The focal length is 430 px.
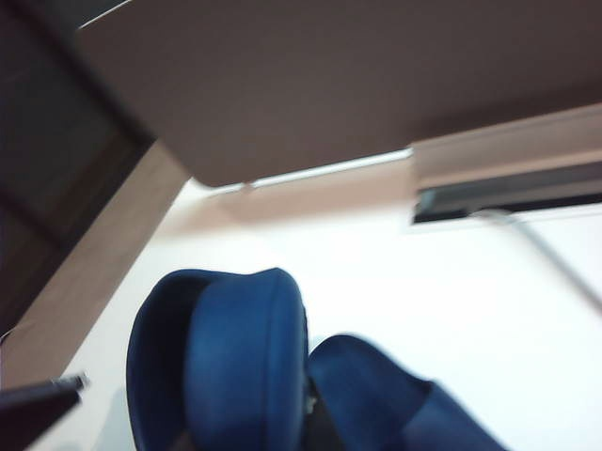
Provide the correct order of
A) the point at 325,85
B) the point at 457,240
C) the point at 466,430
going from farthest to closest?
the point at 325,85, the point at 457,240, the point at 466,430

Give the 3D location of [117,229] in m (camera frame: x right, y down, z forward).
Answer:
(-1.121, 0.033, 2.542)

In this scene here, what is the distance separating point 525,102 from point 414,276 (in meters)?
0.250

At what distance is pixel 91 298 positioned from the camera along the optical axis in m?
2.135

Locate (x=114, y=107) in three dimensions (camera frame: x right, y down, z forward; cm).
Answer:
(-137.6, -83.6, 307.9)

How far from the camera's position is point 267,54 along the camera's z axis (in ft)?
1.771

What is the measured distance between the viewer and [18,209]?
2.496 m

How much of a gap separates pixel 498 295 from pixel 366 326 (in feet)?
0.449

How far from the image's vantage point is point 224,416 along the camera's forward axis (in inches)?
2.83

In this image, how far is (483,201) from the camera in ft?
1.707

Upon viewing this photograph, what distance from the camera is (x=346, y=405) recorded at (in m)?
0.388

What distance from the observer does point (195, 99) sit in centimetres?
62.0

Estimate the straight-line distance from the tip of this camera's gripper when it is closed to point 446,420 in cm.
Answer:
24.4

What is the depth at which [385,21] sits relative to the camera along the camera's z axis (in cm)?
47.7

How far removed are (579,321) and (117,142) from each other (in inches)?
129.50

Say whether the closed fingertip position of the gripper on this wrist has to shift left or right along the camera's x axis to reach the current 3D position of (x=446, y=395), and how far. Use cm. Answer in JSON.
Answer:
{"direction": "right", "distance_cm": 11.1}

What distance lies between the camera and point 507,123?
1.699ft

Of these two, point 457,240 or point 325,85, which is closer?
point 457,240

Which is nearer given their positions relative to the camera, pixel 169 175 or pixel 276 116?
pixel 276 116

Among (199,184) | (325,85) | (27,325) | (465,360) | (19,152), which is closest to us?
(465,360)

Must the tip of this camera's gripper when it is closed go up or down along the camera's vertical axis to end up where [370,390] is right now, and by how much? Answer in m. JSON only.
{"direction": "down", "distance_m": 0.113}

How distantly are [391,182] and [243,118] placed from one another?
0.237 metres

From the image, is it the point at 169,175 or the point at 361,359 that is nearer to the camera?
the point at 361,359

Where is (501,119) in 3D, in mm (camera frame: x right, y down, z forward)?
(244, -131, 538)

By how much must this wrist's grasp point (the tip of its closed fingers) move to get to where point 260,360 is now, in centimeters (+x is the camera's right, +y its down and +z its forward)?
(0.1, -1.4, -2.2)

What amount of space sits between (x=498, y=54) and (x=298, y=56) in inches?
9.04

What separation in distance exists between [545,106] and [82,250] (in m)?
2.619
